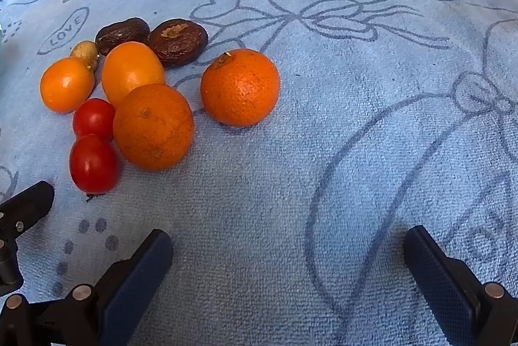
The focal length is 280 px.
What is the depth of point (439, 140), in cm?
13.2
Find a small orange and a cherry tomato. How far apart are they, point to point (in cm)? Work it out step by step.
Small orange: at (239, 86), depth ≈ 12.0 cm
Cherry tomato: at (93, 159), depth ≈ 10.7 cm
Offset in the image plane ≈ 7.4 cm
Depth offset = 12.0 − 10.7 = 1.3 cm
Straight-line distance = √(offset in the image plane² + depth offset²) = √(7.4² + 1.3²) = 7.5 cm
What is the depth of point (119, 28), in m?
0.160
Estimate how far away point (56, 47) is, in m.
0.202
